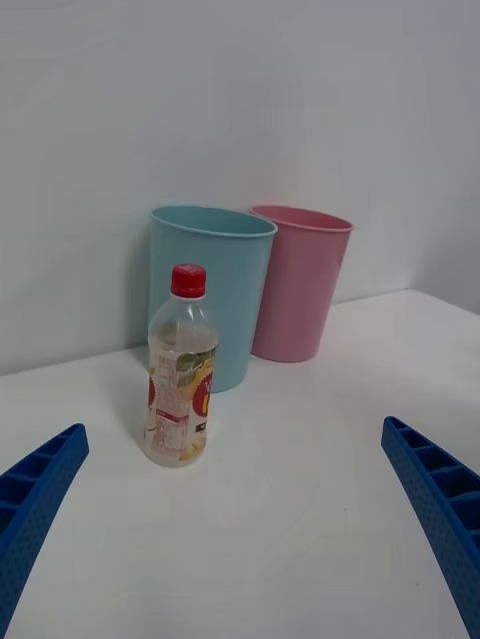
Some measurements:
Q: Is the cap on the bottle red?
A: Yes, the bottle's cap is red.
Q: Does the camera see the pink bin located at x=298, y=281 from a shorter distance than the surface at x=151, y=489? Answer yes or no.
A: no
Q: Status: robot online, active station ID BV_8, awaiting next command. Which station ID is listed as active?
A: The active station ID is BV_8.
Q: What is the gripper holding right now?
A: Nothing, it's empty.
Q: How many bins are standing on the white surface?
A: There are two bins.
